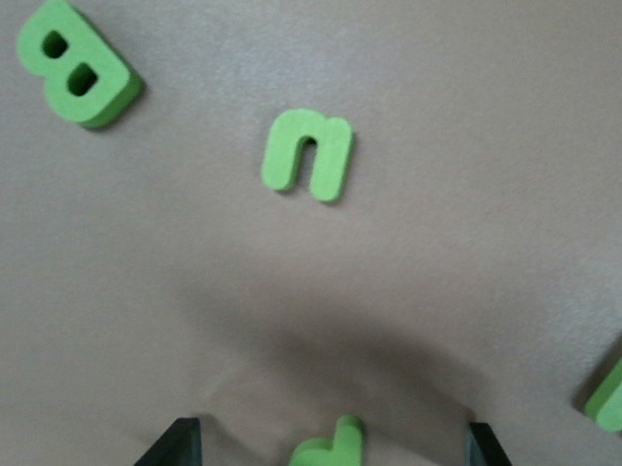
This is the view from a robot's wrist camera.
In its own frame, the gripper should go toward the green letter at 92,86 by 0.072 metres to the left and 0.121 metres up.
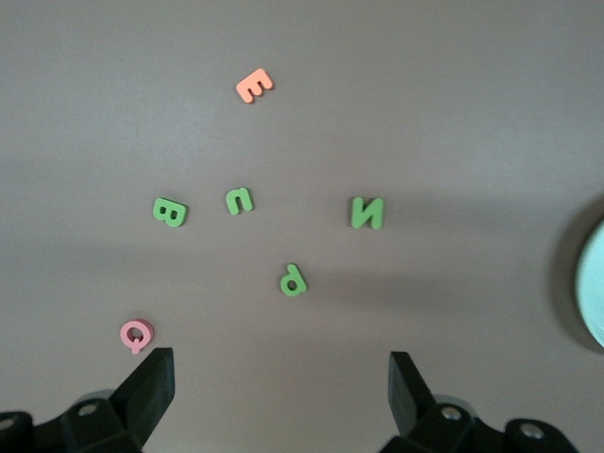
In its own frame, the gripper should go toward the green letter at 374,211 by 0.080 metres to the right and 0.062 metres up.
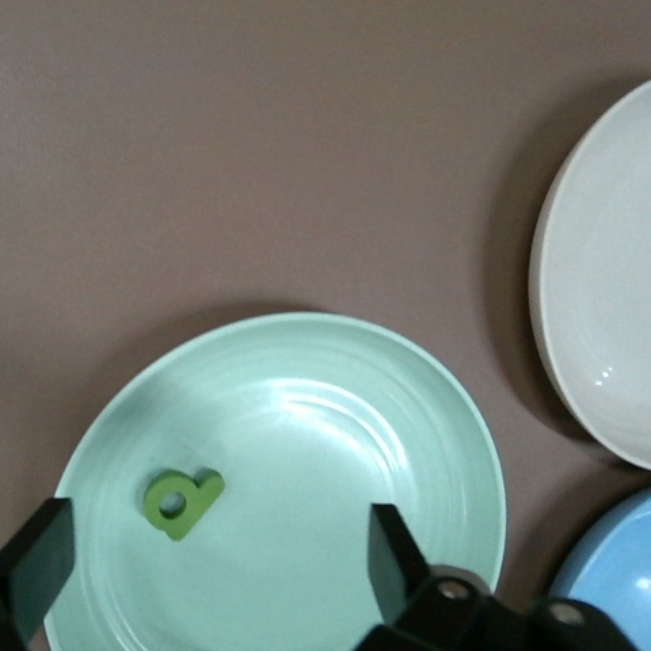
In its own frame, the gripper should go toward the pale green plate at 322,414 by 0.040 metres to the right and 0.019 metres up.
